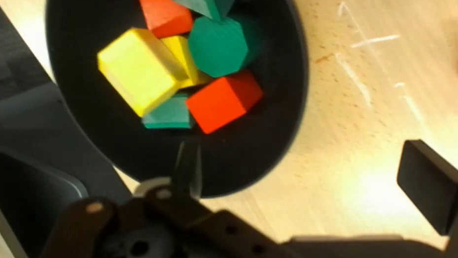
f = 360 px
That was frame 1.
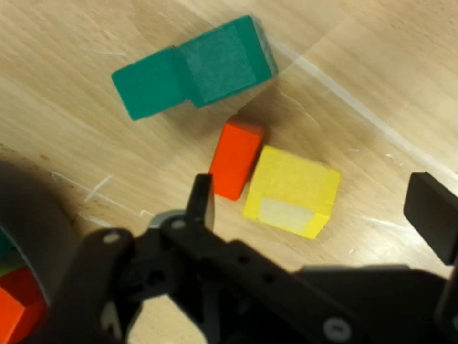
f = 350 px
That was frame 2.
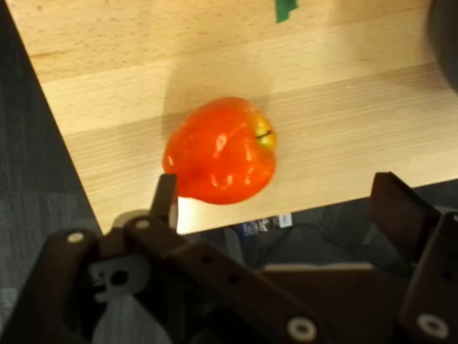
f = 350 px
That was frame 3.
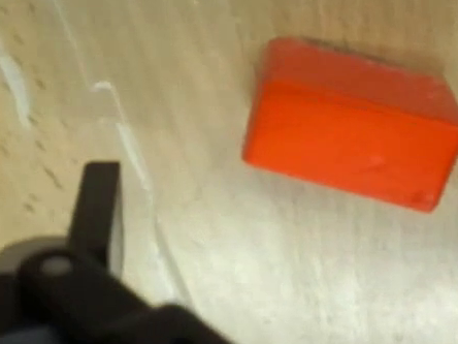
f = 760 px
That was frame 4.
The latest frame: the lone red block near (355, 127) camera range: 137 millimetres
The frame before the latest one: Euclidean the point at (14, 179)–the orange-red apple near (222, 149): 1218 millimetres
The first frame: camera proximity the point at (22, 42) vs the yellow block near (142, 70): the yellow block near (142, 70)
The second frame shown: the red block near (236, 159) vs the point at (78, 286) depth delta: 85 millimetres
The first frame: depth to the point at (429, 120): 225 millimetres
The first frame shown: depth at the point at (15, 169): 1183 millimetres
